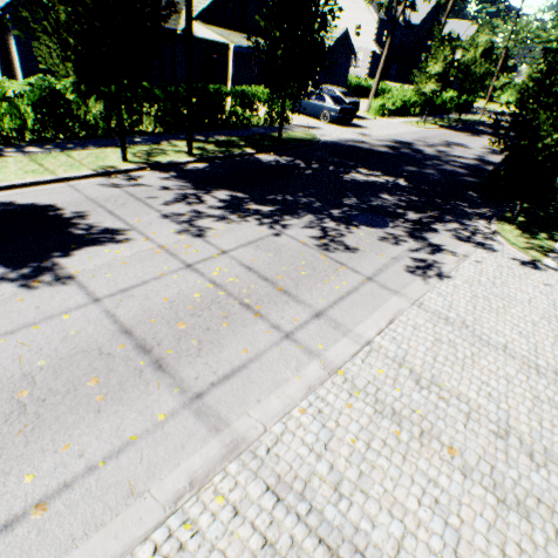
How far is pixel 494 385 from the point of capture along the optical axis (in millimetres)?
5678

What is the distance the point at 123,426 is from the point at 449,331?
539 centimetres

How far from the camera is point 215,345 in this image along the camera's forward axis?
5.90 m

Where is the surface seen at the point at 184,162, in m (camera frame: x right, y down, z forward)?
(-3.13, -3.96, 12.89)

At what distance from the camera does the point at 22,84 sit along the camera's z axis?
1193 centimetres

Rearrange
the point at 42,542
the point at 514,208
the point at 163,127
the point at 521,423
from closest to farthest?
the point at 42,542 < the point at 521,423 < the point at 514,208 < the point at 163,127

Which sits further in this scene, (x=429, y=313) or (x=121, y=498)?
(x=429, y=313)

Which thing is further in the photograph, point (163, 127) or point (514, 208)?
point (163, 127)

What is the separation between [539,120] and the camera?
950 centimetres

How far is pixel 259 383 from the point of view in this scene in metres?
5.34

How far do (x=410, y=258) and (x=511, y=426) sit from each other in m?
4.70

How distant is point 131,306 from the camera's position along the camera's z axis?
6.49 metres

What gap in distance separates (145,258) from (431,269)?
636cm

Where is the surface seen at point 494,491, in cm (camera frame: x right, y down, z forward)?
(255, 250, 429)

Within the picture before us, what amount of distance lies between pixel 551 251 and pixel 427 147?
12749 mm

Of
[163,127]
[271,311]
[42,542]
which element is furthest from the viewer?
[163,127]

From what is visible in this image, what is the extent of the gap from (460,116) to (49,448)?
38.2 meters

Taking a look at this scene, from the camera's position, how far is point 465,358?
6.10 m

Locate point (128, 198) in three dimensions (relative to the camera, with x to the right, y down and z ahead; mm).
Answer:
(-3850, -2104, 10071)

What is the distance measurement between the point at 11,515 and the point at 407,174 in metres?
15.6

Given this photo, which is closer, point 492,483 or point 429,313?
point 492,483

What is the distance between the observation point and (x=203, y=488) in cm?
413

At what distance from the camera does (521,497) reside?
4267 mm
